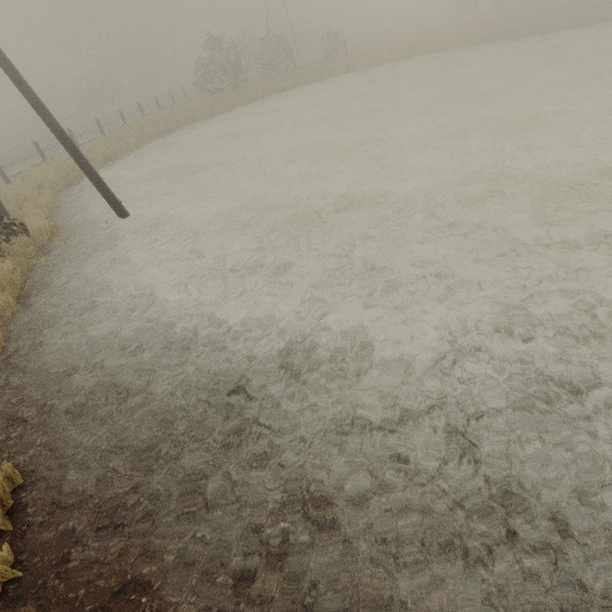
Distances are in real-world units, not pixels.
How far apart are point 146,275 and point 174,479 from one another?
16.6 feet

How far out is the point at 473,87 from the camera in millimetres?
18276

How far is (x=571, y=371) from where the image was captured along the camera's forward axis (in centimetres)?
399

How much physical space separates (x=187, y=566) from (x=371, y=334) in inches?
126

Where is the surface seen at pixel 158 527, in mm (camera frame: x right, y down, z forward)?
(-1268, 1925, 3463)

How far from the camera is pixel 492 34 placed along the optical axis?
30656mm

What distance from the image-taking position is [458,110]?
15.1 metres

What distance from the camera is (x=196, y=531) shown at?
336 centimetres

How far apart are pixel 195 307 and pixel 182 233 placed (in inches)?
142

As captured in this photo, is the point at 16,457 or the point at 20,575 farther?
the point at 16,457

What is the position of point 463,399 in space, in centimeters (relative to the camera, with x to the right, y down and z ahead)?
(162, 96, 396)

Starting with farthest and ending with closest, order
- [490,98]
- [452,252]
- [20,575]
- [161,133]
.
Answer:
[161,133] → [490,98] → [452,252] → [20,575]

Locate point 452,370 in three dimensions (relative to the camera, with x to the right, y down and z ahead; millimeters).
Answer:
(1632, 726, 4335)

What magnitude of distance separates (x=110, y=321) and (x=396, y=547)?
18.5 feet

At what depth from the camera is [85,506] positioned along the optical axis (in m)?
3.80

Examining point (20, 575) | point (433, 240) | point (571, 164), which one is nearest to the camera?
point (20, 575)

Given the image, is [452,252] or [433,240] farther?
[433,240]

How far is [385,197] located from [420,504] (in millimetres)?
7422

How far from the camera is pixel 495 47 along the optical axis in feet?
90.6

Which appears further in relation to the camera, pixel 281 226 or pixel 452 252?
pixel 281 226

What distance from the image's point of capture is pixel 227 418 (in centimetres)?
439

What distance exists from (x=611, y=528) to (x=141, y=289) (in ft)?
24.1
